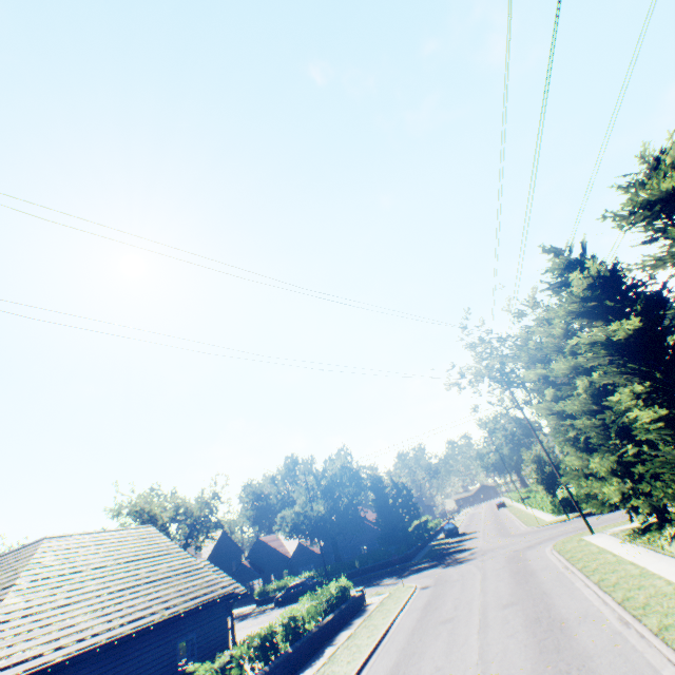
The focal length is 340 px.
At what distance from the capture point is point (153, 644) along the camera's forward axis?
490 inches

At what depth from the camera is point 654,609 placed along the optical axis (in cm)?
950

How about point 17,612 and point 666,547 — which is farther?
point 666,547

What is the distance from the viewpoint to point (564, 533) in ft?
80.0

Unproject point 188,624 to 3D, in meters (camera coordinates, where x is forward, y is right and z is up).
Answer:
(13.99, -6.19, -11.92)

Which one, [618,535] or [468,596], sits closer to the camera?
[468,596]

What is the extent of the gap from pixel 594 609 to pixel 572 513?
26360mm

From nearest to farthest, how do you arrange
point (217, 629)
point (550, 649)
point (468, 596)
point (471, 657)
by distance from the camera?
point (550, 649) → point (471, 657) → point (217, 629) → point (468, 596)

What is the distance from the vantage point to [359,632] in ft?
54.2

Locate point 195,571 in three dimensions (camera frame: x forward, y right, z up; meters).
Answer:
(16.94, -7.12, -11.72)

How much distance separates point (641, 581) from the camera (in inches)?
456

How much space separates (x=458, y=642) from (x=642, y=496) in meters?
9.47

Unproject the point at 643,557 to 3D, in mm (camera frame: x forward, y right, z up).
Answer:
(13891, 12610, -9051)

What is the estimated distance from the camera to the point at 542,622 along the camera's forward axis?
36.8 ft

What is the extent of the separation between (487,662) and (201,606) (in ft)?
37.2

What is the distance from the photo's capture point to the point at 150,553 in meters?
17.0

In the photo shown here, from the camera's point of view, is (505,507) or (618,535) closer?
(618,535)

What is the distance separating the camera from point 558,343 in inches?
716

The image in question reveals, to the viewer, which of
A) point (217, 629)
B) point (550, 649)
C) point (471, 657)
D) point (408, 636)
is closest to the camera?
point (550, 649)

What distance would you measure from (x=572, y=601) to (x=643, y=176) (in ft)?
46.1

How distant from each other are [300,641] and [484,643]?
8524mm

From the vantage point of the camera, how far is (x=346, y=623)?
62.0 ft

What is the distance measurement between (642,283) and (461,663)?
14.0 meters
